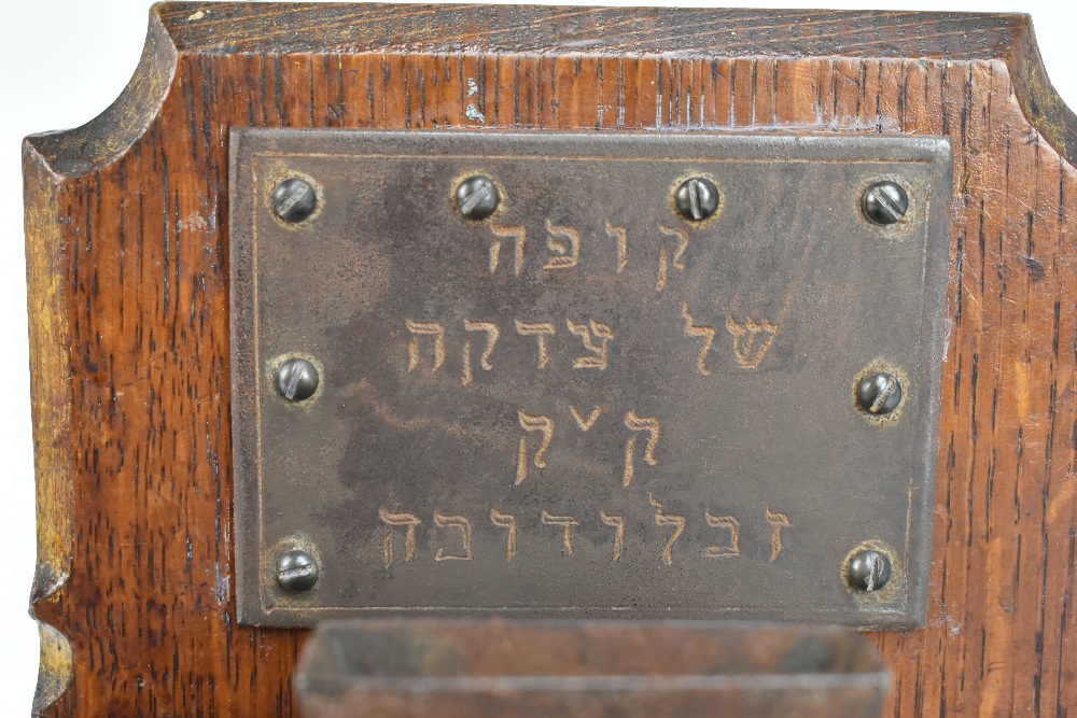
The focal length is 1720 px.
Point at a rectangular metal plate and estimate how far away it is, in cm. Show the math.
Location: (586, 376)
Edge pixels: (236, 376), (936, 376)
Apparent size = 936 − 236 = 700 px
Physical size ≈ 12.5 cm
Depth = focal length × physical size ÷ apparent size = 1720 × 12.5 ÷ 700 = 30.7 cm
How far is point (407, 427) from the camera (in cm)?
30.7
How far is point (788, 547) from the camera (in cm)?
30.9
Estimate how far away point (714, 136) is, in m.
0.302
